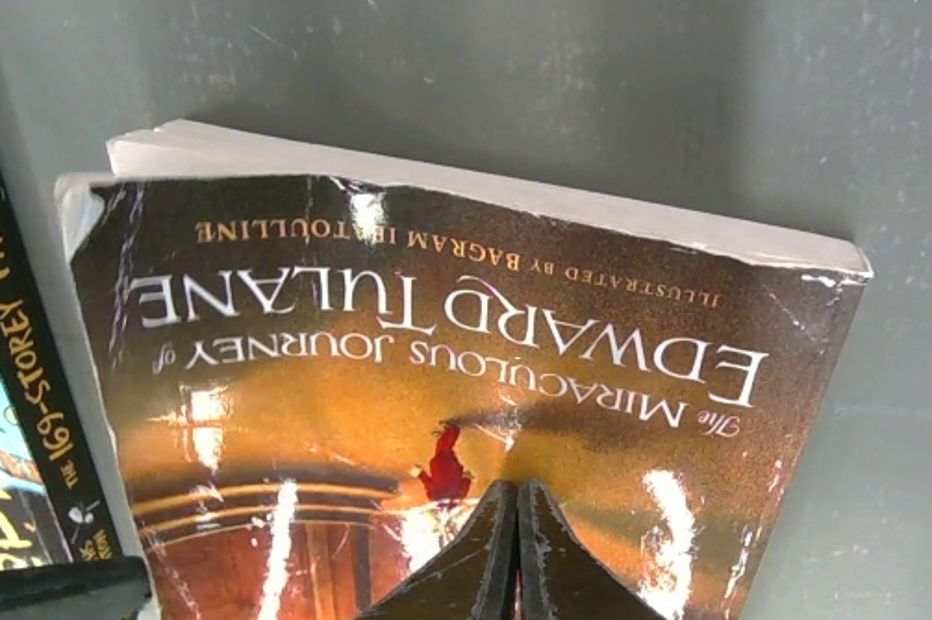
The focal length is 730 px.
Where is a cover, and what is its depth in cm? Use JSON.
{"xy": [328, 352], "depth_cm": 13.7}
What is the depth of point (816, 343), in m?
0.116
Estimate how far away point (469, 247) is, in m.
0.121
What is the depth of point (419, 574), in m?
0.093
